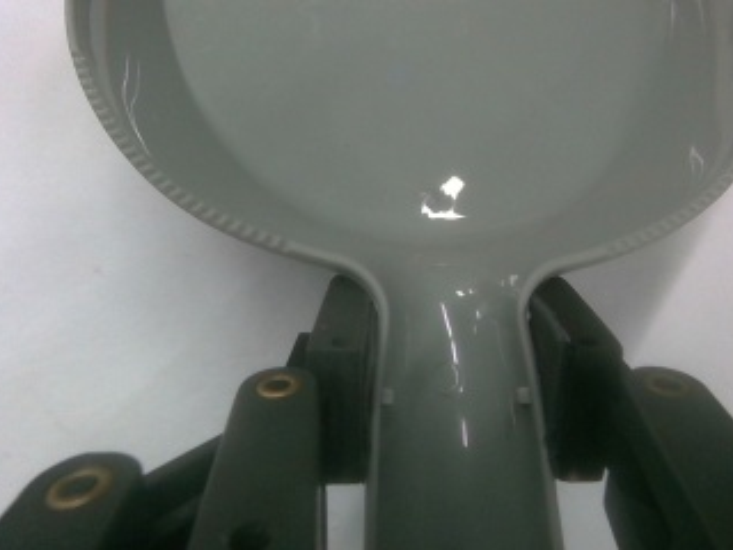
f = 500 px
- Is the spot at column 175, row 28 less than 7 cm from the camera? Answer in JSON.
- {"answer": false}
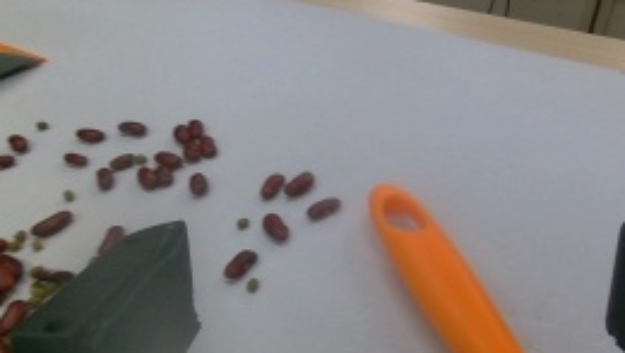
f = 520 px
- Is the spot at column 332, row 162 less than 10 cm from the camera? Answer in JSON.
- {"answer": false}
